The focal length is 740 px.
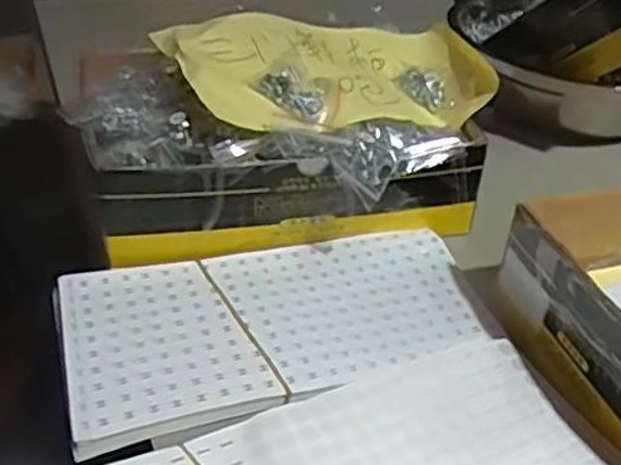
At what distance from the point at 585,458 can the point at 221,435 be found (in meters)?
0.174

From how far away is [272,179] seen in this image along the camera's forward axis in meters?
0.452

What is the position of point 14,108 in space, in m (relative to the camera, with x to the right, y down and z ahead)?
(-0.465, -0.194, 1.238)

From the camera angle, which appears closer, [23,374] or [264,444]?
[264,444]

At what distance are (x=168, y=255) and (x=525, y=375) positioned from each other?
22.8cm

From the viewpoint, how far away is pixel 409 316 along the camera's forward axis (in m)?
0.436

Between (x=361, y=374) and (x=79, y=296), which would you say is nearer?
(x=361, y=374)

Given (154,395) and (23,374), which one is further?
(23,374)

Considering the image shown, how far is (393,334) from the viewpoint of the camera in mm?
424

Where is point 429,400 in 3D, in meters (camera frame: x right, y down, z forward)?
(0.061, 0.085, 0.366)

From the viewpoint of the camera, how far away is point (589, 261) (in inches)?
18.20

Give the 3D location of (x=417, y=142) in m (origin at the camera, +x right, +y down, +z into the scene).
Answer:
(0.068, -0.056, 0.465)

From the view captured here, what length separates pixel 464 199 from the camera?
50.9cm

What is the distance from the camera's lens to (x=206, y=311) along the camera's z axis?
1.402 feet

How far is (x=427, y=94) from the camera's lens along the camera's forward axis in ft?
1.780

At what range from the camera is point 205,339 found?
0.410 meters

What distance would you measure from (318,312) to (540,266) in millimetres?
130

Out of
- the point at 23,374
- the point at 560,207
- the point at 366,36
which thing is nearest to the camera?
the point at 560,207

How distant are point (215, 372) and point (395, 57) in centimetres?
30.5

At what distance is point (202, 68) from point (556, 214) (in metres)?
0.234

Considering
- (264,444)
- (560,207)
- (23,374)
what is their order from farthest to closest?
(23,374) > (560,207) > (264,444)

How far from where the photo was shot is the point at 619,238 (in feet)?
1.536

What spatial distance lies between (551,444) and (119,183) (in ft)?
0.911
